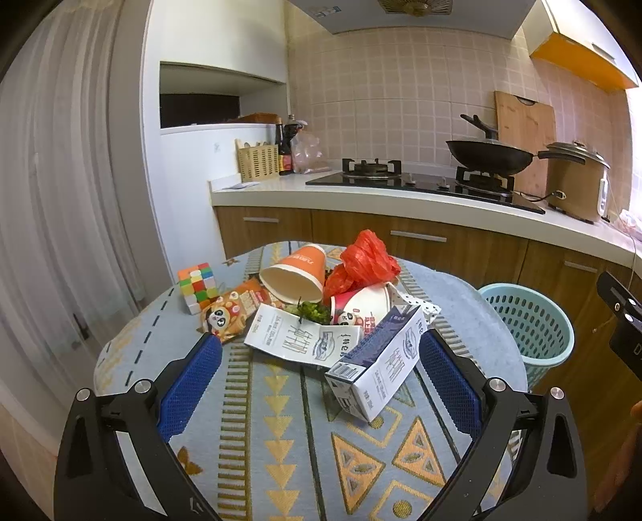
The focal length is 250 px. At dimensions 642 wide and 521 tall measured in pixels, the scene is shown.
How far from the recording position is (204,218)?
2.613 feet

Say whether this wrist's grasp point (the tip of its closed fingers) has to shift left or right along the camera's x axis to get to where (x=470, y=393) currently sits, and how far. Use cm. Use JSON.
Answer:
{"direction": "right", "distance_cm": 4.9}

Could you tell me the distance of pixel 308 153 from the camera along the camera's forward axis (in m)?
1.078

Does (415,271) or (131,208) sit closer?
(415,271)

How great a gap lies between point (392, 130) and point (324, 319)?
1.014 m

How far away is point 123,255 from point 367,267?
996 millimetres

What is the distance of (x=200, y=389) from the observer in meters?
0.082

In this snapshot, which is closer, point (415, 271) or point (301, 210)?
point (415, 271)

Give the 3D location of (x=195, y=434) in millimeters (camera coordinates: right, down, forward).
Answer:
(-128, 172, 182)

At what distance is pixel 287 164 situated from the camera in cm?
102.8

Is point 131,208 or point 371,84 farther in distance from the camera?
point 371,84

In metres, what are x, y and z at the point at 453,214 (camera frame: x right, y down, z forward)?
(0.304, -0.118, 0.500)

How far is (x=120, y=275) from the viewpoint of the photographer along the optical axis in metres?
0.777

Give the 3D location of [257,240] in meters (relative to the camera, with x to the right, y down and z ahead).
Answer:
(-0.213, -0.085, 0.809)

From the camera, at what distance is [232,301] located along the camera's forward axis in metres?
0.338

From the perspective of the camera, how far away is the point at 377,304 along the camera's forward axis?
0.996 ft

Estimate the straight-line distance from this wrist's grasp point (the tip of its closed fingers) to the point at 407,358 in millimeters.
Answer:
155

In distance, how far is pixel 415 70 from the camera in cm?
77.8

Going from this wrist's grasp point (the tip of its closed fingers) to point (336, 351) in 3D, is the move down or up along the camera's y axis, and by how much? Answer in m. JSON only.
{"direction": "down", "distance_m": 0.057}

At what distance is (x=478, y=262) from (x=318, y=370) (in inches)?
19.56

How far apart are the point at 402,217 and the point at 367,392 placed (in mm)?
471

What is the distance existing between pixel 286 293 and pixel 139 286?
2.966ft

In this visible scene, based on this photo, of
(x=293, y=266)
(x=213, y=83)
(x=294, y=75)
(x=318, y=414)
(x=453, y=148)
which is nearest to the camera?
(x=318, y=414)

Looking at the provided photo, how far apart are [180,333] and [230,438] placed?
0.184 m

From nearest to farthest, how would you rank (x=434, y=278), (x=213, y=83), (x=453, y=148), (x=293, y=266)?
(x=293, y=266), (x=434, y=278), (x=453, y=148), (x=213, y=83)

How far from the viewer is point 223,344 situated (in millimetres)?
297

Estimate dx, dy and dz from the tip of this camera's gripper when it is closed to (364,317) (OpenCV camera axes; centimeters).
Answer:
(5.3, 2.9, 16.2)
